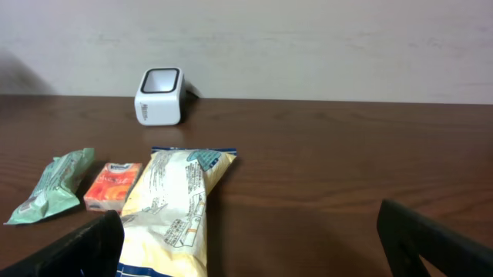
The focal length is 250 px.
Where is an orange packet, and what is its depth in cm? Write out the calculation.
Position in the image: (117, 178)
Opposite edges: (98, 210), (122, 164)
Size in the image = √((122 − 98)² + (210 − 164)²) = 52 px
Real size ≈ 7.0 cm
Depth = focal length × real size / size in the image = 250 × 7.0 / 52 = 33.7 cm
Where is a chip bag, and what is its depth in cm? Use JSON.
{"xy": [163, 212], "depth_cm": 26.2}
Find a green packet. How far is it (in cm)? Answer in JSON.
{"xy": [51, 198], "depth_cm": 29.8}
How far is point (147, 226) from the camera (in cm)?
22.8
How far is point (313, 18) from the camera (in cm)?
51.1
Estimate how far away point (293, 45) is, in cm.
54.3
